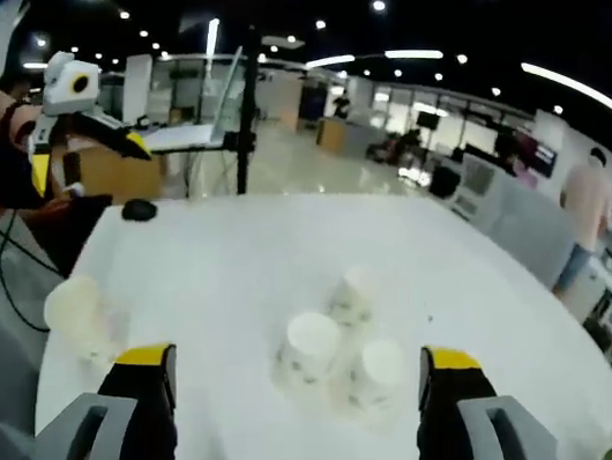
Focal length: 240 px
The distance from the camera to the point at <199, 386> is 207 mm.
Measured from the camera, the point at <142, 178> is 1608 mm away.
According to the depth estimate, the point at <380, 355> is 195 mm from the camera.
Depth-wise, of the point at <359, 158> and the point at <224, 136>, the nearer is the point at <224, 136>.
